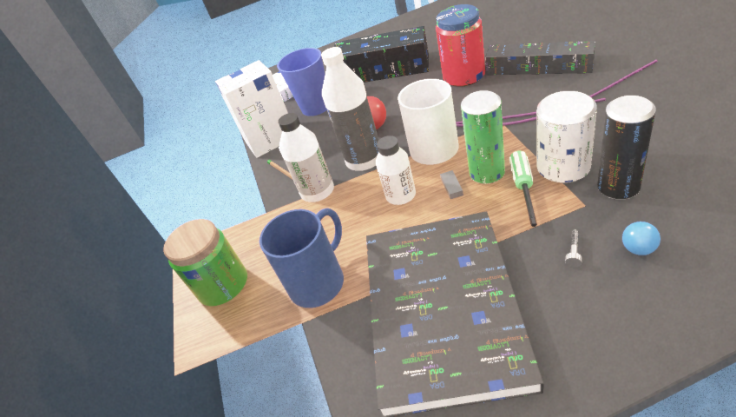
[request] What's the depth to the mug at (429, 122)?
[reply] 74.9 cm.
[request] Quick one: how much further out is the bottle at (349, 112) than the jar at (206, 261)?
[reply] 11.7 cm.
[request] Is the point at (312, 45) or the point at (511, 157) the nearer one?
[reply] The point at (511, 157).
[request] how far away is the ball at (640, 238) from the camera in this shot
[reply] 57.5 cm.
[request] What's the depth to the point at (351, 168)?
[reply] 84.3 cm.
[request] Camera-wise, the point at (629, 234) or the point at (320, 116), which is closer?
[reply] The point at (629, 234).
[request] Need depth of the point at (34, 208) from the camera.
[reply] 81.9 cm.
